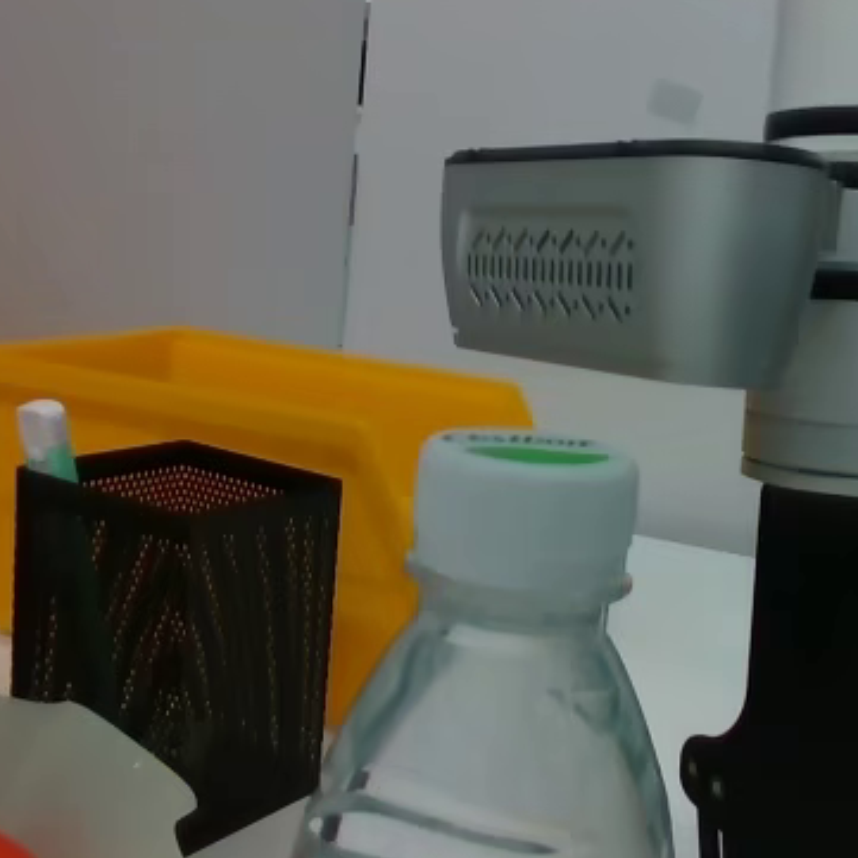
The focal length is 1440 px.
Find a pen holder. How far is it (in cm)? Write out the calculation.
Position in the image: (177, 571)
Opposite edges: (12, 641), (327, 652)
Span in pixels = sqrt((327 - 12)^2 + (652 - 641)^2) = 315 px
Real span: about 9.7 cm
Distance = focal length * real span / span in pixels = 1440 * 9.7 / 315 = 44.3 cm
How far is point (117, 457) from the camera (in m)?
0.48
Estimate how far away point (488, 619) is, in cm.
19.9
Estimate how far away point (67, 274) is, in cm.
68.8
